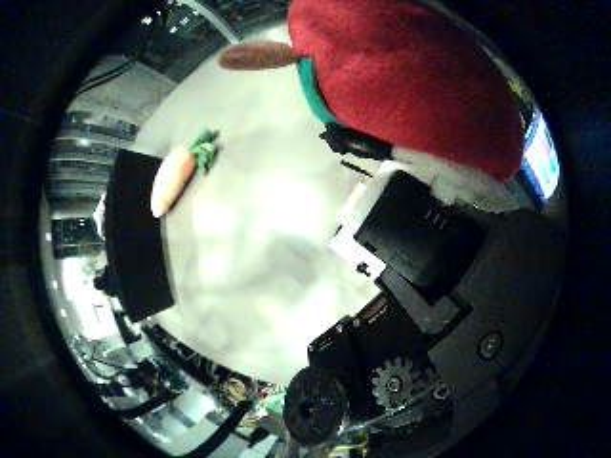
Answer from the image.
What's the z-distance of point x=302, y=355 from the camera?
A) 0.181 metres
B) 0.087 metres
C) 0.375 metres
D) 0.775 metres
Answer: A
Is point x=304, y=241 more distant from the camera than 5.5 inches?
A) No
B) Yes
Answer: B
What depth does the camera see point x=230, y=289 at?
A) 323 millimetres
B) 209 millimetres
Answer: B
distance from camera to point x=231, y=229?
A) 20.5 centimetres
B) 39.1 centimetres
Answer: A
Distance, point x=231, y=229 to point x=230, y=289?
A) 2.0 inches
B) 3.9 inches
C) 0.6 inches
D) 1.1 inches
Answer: B
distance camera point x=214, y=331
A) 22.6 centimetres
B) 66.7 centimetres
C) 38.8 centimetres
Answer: A
